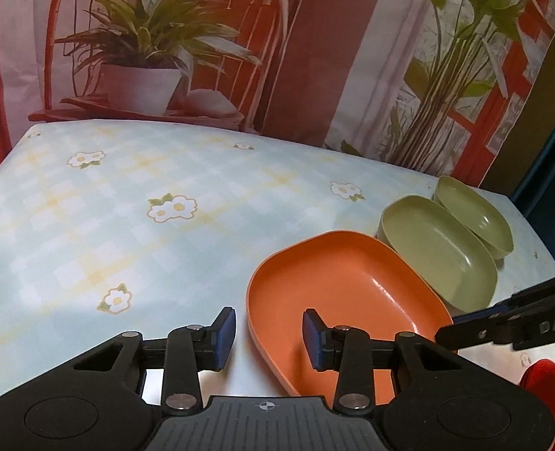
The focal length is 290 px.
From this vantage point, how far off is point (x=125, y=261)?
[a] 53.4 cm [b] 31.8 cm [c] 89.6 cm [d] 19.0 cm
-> d
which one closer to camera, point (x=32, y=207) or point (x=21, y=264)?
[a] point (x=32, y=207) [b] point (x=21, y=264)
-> b
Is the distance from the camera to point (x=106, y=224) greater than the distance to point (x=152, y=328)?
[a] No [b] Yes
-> b
